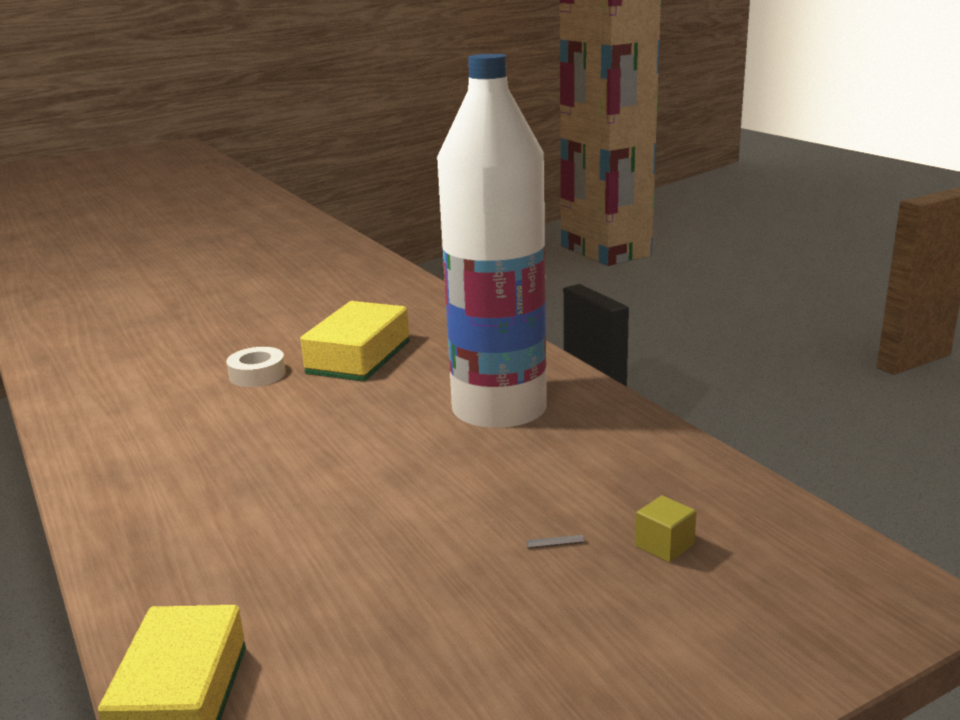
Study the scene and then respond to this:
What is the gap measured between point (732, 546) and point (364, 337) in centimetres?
42.7

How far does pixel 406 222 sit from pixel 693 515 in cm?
334.3

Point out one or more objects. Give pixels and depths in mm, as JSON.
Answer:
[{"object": "bottle", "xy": [494, 254], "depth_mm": 782}, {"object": "block", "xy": [665, 528], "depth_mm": 649}]

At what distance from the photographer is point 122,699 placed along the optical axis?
0.511 metres

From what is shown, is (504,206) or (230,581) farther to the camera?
(504,206)

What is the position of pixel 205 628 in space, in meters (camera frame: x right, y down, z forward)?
(-0.161, 0.158, 0.562)

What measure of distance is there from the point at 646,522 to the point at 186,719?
321 millimetres

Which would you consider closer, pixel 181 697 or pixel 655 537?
pixel 181 697

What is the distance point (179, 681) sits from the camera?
0.522m

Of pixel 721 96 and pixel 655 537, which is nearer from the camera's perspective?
pixel 655 537

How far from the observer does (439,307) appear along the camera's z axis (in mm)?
1127

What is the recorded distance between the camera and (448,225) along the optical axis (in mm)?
793

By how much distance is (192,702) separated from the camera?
0.507m

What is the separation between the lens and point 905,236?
2714mm

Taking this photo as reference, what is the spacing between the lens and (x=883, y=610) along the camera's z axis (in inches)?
23.78

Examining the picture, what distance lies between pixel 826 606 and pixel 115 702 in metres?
0.428

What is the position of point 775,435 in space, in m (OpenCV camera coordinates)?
(0.791, 0.202, 2.560)

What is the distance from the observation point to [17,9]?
2703 millimetres
